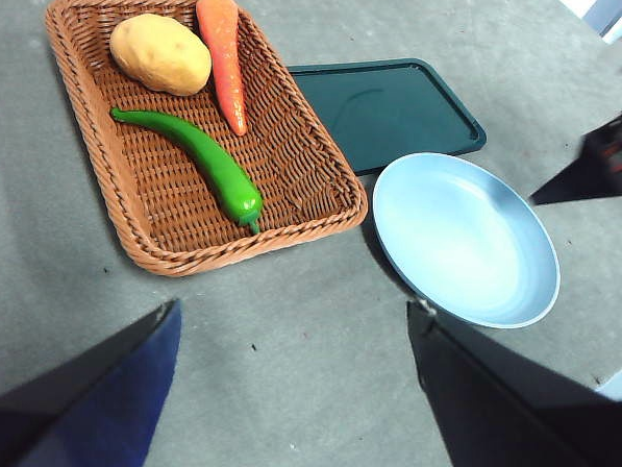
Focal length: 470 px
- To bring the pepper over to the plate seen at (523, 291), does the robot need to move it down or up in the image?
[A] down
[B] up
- A
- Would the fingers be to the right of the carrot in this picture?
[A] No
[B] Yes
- B
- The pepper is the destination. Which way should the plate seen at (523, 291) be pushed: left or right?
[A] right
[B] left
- B
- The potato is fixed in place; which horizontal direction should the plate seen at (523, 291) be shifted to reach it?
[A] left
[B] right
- A
